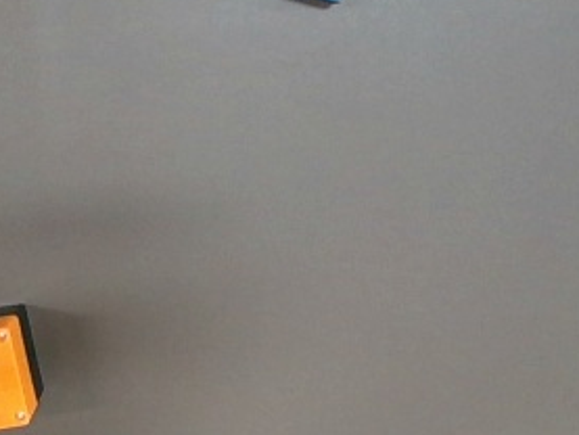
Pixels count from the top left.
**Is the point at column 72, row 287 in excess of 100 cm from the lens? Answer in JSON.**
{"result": false}

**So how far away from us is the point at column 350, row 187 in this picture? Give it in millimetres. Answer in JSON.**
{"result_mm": 646}

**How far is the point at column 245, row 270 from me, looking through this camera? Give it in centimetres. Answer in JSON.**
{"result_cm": 64.9}

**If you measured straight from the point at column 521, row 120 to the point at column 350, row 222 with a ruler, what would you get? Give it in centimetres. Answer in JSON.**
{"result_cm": 15.4}

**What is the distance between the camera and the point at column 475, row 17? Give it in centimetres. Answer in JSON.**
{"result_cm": 63.3}

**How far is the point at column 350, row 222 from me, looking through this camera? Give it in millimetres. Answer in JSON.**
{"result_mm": 652}

